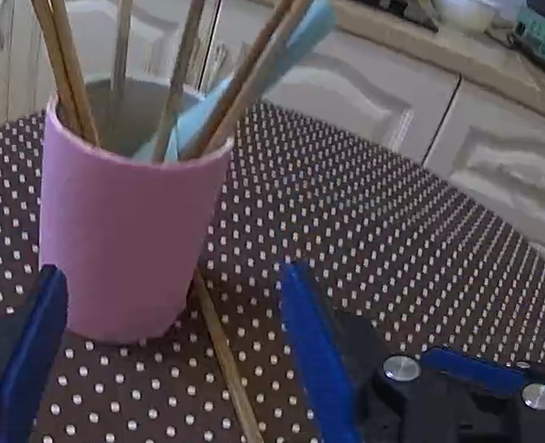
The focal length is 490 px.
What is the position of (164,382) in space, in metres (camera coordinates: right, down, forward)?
(-0.047, 0.077, 0.218)

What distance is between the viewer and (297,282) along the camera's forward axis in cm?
11.5

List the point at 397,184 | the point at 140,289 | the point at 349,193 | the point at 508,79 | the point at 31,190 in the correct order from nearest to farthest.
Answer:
the point at 140,289
the point at 31,190
the point at 349,193
the point at 397,184
the point at 508,79

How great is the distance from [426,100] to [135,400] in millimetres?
673

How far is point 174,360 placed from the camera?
230mm

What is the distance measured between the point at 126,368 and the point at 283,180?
21.5 cm

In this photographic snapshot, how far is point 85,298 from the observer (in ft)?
0.68

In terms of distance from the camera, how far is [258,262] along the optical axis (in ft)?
1.01

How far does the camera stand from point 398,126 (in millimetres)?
774

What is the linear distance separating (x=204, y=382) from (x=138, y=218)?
3.67 inches

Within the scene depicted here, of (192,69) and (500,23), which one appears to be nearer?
(192,69)

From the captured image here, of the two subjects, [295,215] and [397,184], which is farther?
[397,184]

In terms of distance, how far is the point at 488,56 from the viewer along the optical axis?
741 millimetres

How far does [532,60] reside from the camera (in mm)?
886

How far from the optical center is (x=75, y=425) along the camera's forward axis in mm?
185

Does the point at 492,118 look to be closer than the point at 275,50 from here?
No

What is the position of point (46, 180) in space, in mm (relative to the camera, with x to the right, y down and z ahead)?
(-93, -15, 187)

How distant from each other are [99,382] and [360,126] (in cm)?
66.4

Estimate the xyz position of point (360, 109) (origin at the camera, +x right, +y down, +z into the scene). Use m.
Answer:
(0.145, -0.176, 0.771)

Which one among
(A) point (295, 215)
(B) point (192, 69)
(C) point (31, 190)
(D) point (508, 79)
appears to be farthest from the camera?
(B) point (192, 69)

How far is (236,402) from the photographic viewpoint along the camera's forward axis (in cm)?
22.1

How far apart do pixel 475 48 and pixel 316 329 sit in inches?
31.76

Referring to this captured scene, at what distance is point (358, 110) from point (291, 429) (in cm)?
62.9
